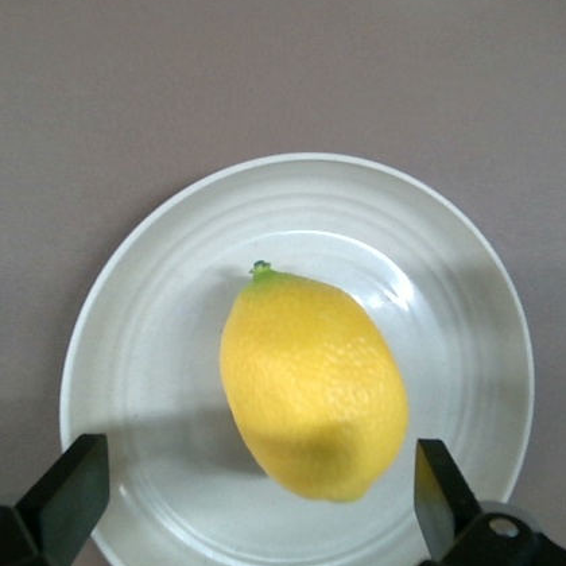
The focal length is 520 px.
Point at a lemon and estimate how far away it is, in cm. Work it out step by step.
Position in the image: (313, 387)
Opposite edges: (279, 482), (346, 292)
Apparent size = sqrt((346 - 279)^2 + (482 - 292)^2) = 201 px
True size ≈ 7.0 cm
Distance = focal length * true size / apparent size = 520 * 7.0 / 201 = 18.1 cm
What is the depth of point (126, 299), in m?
0.200
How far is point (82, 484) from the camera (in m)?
0.133
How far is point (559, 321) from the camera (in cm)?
26.7
